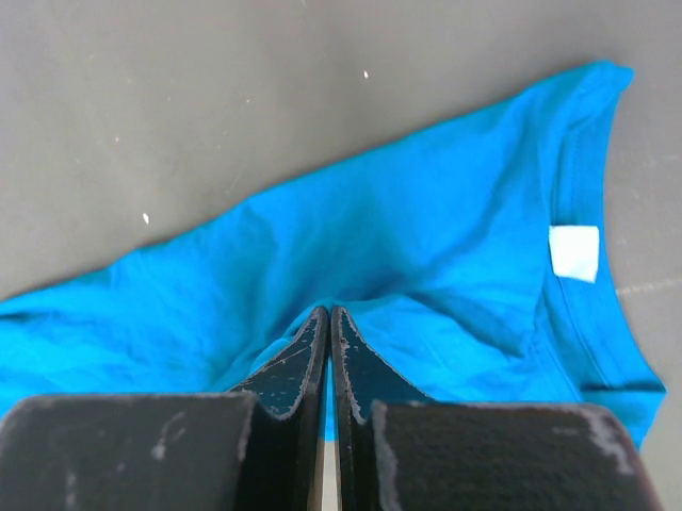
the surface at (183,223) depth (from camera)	26.6 cm
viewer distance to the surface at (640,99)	18.2 cm
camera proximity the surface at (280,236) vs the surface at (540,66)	The surface at (540,66)
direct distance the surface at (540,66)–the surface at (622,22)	3.4 cm
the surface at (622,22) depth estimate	17.6 cm
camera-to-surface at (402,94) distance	20.8 cm
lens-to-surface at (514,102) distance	17.5 cm
